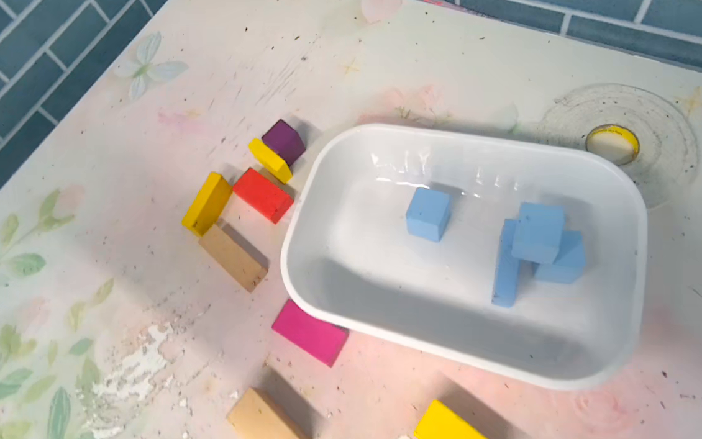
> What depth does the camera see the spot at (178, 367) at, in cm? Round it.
37 cm
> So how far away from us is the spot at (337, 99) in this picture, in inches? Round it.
19 in
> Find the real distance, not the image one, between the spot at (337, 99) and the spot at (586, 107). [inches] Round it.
10 in
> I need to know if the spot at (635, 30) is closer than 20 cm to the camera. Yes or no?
no
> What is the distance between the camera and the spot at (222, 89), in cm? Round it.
52 cm
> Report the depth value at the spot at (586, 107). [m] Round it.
0.41 m
